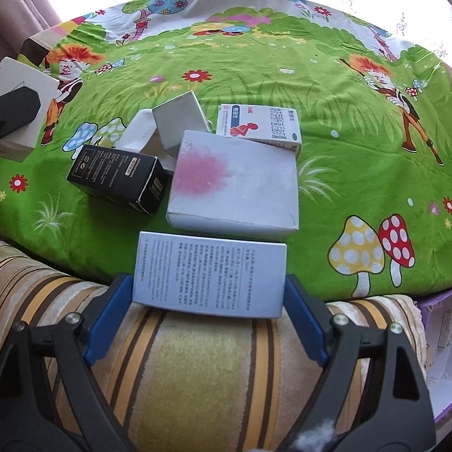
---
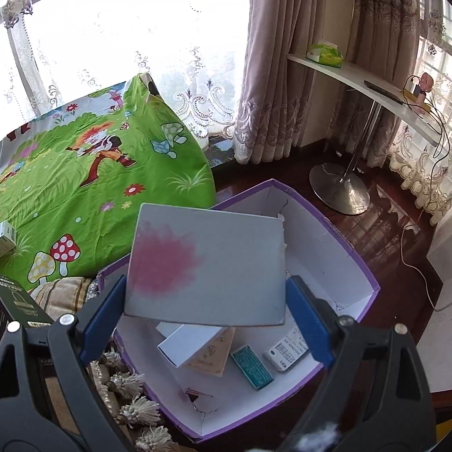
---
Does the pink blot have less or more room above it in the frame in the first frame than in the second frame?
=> Less
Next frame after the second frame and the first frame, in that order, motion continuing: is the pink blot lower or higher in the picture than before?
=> Higher
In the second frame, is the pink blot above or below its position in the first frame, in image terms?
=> Below
